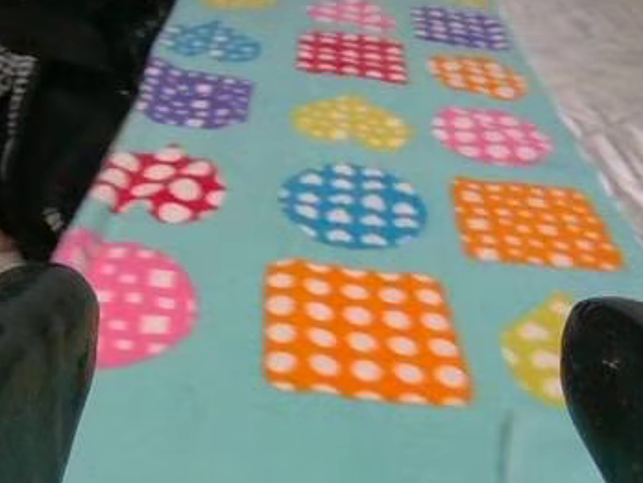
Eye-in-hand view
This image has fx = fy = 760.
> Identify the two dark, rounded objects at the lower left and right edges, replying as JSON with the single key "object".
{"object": "gripper fingers"}
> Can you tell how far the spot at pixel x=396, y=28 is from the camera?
101.3 centimetres
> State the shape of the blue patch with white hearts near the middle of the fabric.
It is an oval.
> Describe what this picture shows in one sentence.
A turquoise cloth printed with colourful patterned shapes lies flat between two dark gripper fingertips, with pale fabric to the right and something black to the upper left.
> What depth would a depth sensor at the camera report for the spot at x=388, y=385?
46.6 centimetres
